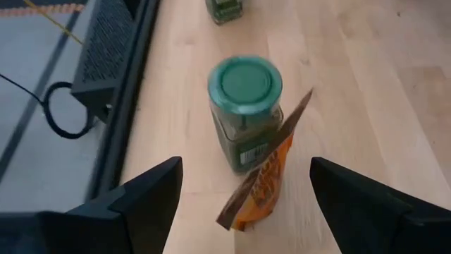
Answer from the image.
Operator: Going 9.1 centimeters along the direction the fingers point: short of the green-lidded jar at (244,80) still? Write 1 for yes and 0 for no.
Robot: 0
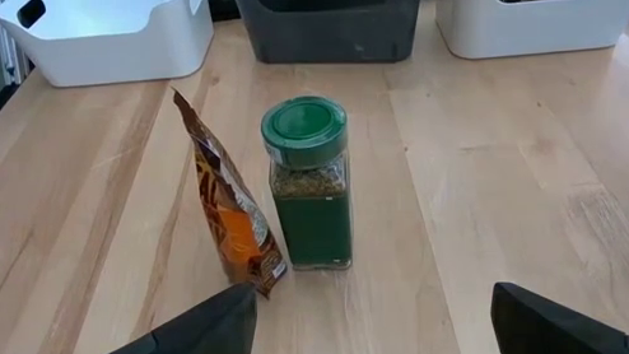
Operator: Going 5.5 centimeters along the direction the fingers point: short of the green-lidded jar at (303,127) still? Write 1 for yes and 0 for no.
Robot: 1
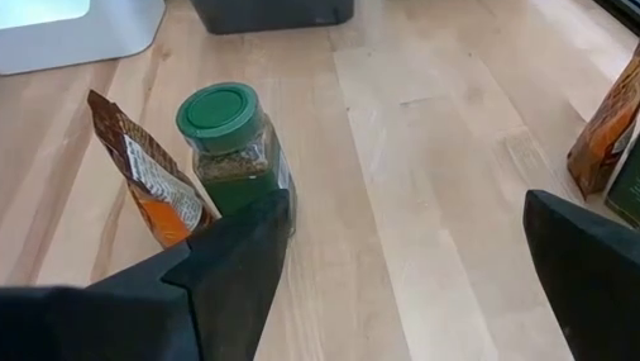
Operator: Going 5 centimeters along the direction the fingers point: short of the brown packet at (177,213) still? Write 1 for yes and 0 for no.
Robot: 1
